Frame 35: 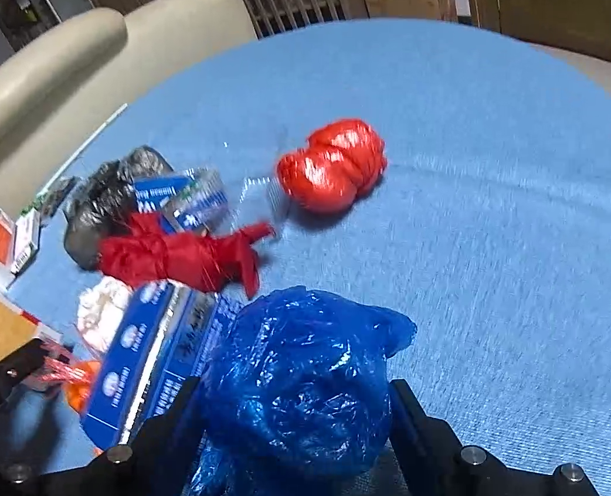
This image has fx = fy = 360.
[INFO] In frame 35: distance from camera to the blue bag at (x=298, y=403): 0.09 metres
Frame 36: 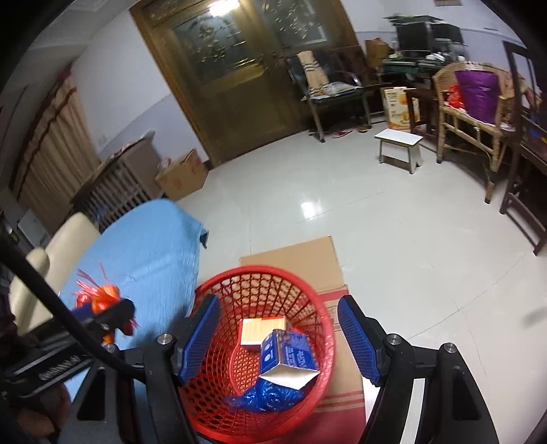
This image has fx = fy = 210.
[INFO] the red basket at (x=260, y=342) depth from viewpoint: 0.30 metres
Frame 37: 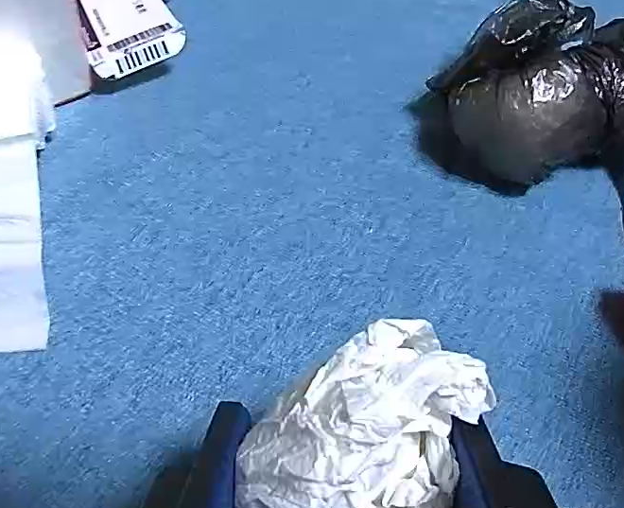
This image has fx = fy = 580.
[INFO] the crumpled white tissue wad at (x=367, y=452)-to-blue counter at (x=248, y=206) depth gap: 0.12 metres
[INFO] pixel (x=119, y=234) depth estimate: 0.20 metres
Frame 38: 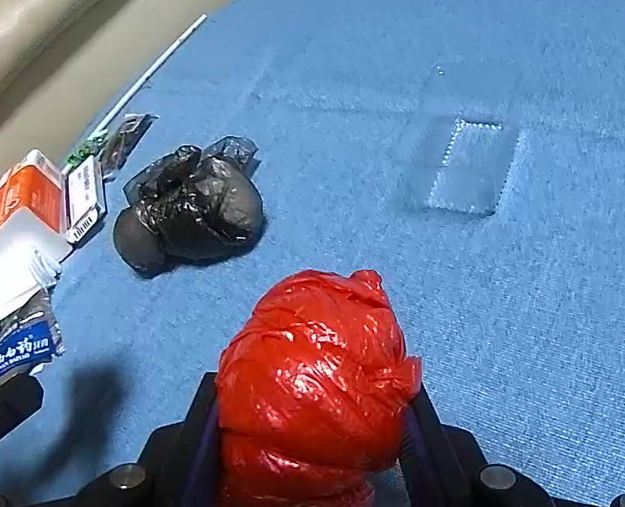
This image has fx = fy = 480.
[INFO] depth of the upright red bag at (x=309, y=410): 0.10 metres
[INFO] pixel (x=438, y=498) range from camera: 0.07 metres
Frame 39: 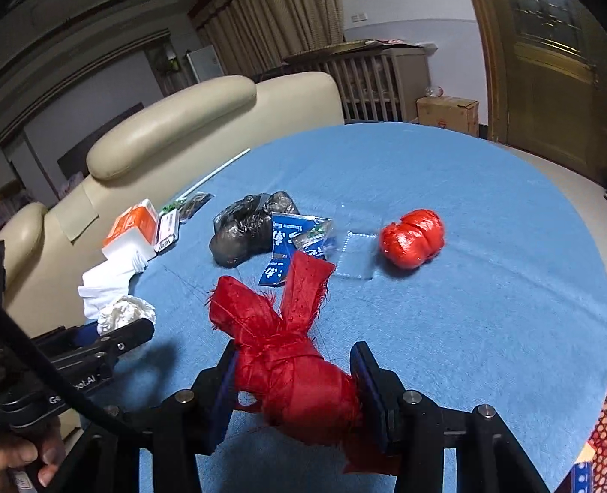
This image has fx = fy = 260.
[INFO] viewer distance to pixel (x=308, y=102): 0.82 metres
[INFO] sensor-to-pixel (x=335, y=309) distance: 0.24 metres
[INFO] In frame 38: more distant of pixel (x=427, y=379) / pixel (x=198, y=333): pixel (x=198, y=333)
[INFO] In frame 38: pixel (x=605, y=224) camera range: 0.21 metres
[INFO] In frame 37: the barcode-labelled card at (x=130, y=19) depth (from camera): 0.25 metres
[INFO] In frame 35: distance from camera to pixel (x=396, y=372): 0.15 metres
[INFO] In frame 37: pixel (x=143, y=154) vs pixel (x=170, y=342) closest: pixel (x=170, y=342)
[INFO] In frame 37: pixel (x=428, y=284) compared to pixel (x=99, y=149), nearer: pixel (x=428, y=284)
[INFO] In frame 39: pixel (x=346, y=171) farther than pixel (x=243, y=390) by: 0.36 metres
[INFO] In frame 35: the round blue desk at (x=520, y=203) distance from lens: 0.20 metres
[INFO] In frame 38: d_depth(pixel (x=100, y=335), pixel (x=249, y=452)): 0.23 metres
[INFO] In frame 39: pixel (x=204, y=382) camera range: 0.08 metres
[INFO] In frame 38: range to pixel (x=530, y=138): 0.26 metres
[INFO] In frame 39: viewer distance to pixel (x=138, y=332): 0.16 metres
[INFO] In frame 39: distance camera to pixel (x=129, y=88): 2.93 metres
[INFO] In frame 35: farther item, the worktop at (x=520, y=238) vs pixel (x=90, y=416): the worktop at (x=520, y=238)
